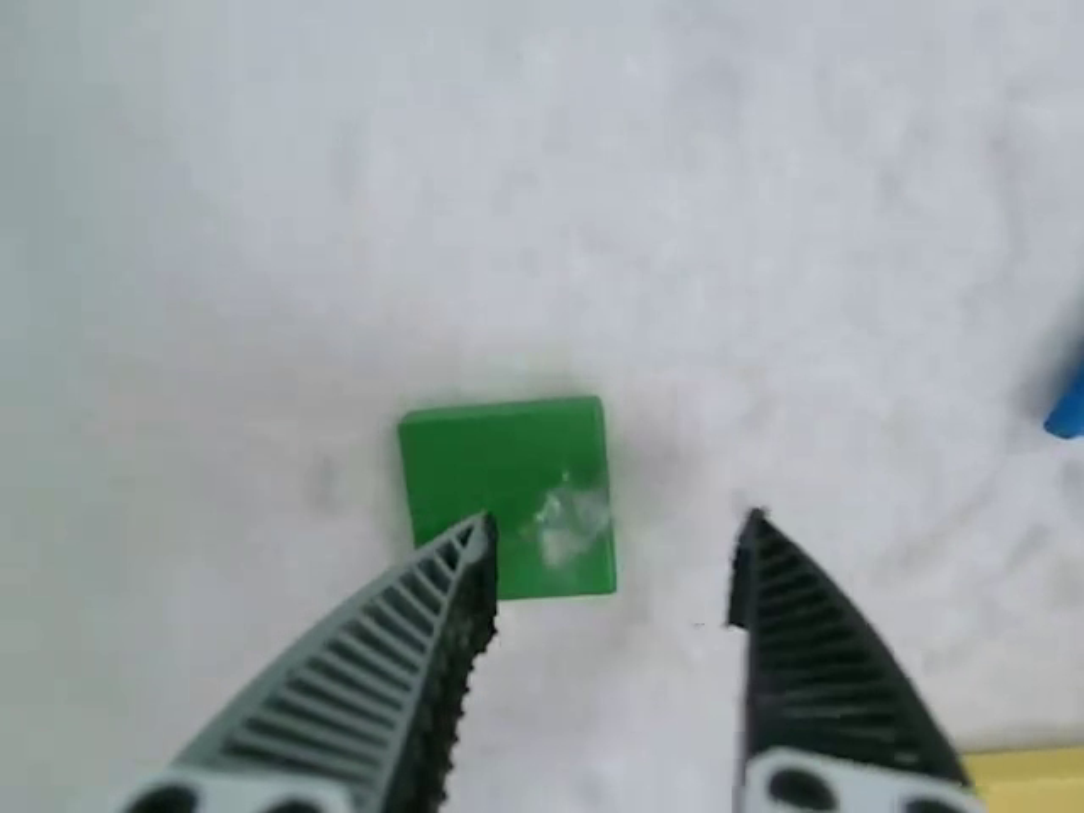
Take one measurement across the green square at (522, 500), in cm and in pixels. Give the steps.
True size ≈ 3.6 cm
Edges: (409, 510), (608, 493)
Size in pixels = √((608 − 409)² + (510 − 493)²) = 200 px
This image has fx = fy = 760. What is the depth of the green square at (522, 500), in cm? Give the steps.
Distance from the camera = focal length × true size / size in pixels = 760 × 3.6 / 200 = 13.7 cm
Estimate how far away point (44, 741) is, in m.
0.159
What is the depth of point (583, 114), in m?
0.128
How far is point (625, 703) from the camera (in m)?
0.152
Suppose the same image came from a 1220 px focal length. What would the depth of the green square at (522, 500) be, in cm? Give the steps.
Distance from the camera = focal length × true size / size in pixels = 1220 × 3.6 / 200 = 22.0 cm
